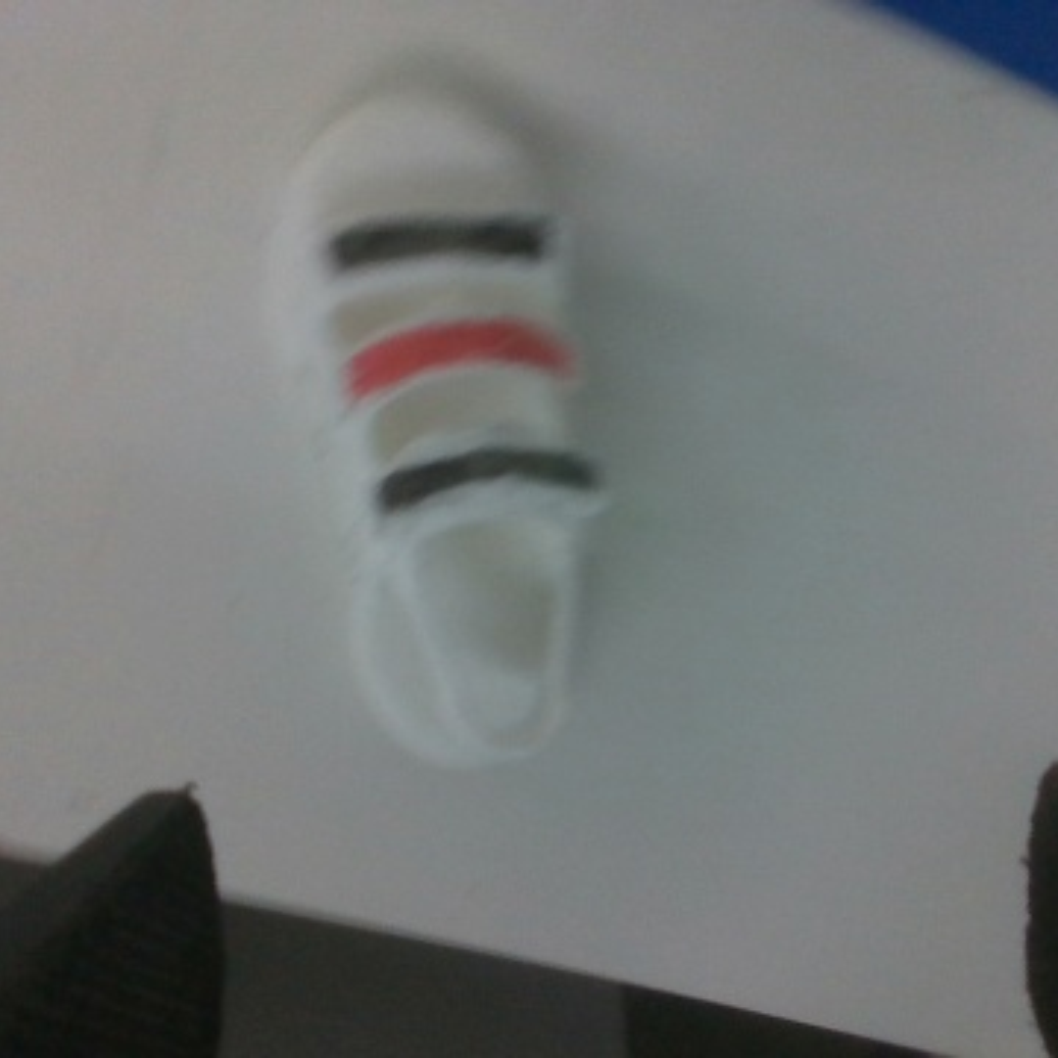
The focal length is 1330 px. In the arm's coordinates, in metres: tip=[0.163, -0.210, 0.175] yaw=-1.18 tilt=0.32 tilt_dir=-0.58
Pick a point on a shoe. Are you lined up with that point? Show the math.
Shoe: pixel (448, 427)
Going straight down, the gripper lands at: (436, 571)
Offset right in the picture ≈ 0.004 m
Offset up in the picture ≈ 0.024 m
Picture right, in the arm's axes = (cos(yaw), sin(yaw)) = (cos(-1.18), sin(-1.18)) = (0.381, -0.925)
Picture up, in the arm's axes = (-sin(yaw), cos(yaw)) = (0.925, 0.381)
Move = offset right × picture right + offset up × picture up = 0.004 × (0.381, -0.925) + 0.024 × (0.925, 0.381) = (0.024, 0.005) m
New position = tip + move = (0.163, -0.210) + (0.024, 0.005) = (0.187, -0.205) m
Distance to move = √(0.024² + 0.005²) = 0.025 m
Lined up (within 0.02 m)? 0.025 ≥ 0.02, so no
